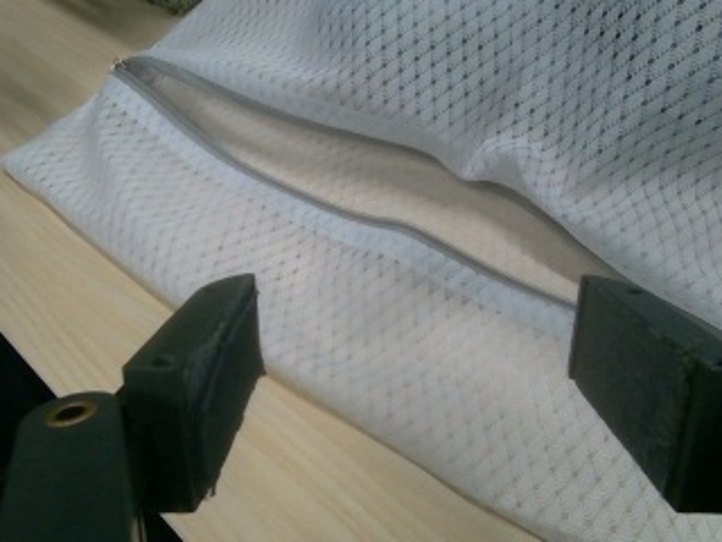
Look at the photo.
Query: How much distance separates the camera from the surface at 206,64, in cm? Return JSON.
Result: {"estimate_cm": 23.4}
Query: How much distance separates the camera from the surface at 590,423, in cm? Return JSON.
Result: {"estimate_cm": 15.6}
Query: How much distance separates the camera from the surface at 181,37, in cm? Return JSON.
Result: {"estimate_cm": 28.4}
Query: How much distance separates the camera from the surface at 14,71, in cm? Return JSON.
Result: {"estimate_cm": 29.2}
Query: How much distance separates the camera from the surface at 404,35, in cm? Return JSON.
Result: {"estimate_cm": 19.1}
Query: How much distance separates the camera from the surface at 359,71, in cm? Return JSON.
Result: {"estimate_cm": 20.0}
